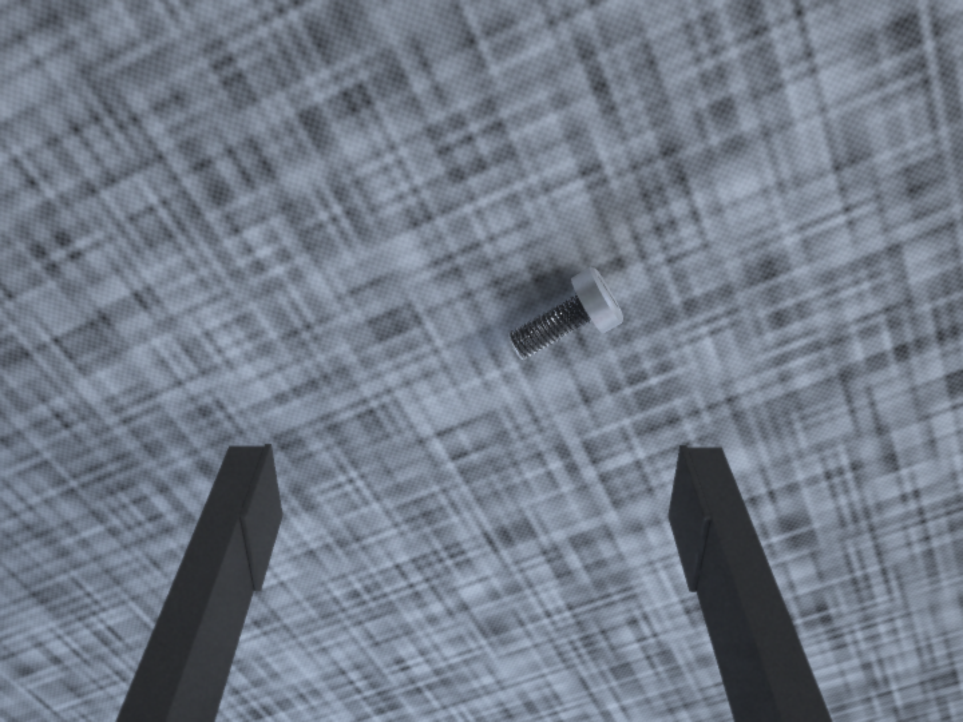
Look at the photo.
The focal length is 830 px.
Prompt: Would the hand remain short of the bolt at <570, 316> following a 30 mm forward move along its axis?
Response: yes

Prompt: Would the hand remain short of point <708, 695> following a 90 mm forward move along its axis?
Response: no

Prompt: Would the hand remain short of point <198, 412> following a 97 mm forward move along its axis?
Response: no

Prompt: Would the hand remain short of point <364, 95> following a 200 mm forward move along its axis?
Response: no

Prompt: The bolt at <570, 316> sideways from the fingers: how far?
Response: Roughly 22 mm to the right for the bolt at <570, 316>.

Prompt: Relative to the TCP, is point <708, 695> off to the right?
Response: yes

